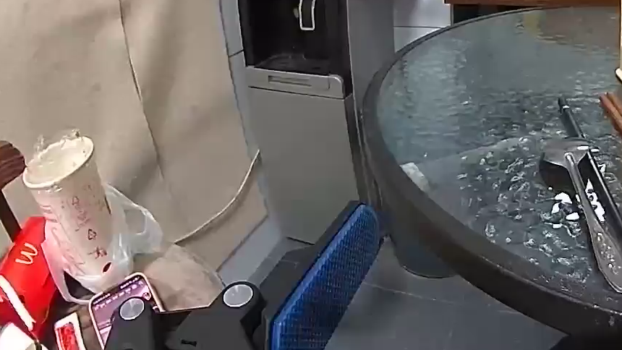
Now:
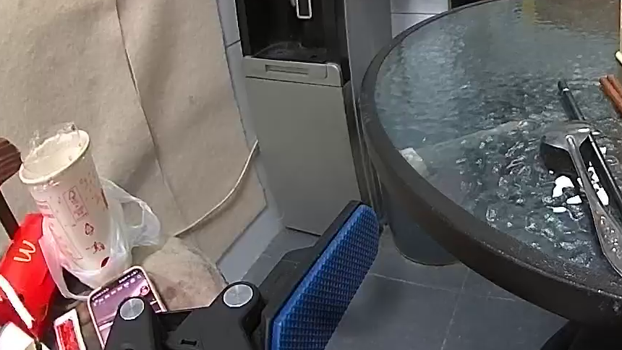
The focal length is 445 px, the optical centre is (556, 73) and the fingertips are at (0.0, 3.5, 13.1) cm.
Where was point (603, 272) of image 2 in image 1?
[599, 288]
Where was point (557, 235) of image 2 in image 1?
[555, 251]
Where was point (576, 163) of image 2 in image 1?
[575, 179]
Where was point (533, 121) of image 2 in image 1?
[533, 138]
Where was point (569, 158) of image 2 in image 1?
[568, 174]
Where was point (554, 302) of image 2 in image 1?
[551, 316]
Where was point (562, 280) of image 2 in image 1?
[559, 294]
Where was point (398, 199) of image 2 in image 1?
[398, 212]
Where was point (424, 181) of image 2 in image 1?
[424, 196]
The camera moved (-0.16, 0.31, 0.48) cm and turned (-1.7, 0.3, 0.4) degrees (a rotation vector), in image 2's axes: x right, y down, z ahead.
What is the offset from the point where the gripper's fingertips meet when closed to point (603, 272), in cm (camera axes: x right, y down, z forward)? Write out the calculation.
Match in image 1: (599, 288)
Lens distortion: too large to triangulate
Depth by eye ≈ 20.2 cm
Right of the camera ≈ 2.3 cm
Down from the camera ≈ 9.8 cm
Offset = (right, down, depth) − fingertips = (2.3, 9.8, 20.2) − (0.0, 3.5, 13.1) = (2.3, 6.3, 7.1) cm
Between the fingers? no
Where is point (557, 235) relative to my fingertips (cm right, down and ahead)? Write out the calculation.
Match in image 1: (555, 251)
Lens distortion: small
Without the rotation = (555, 251) rotated by (1.7, -0.3, -0.4) degrees = (554, 236)
Shift in x = 554 − 557 = -3 px, too small to triangulate
Depth by eye ≈ 23.1 cm
Right of the camera ≈ 0.1 cm
Down from the camera ≈ 8.8 cm
Offset = (right, down, depth) − fingertips = (0.1, 8.8, 23.1) − (0.0, 3.5, 13.1) = (0.1, 5.3, 10.0) cm
Between the fingers? no
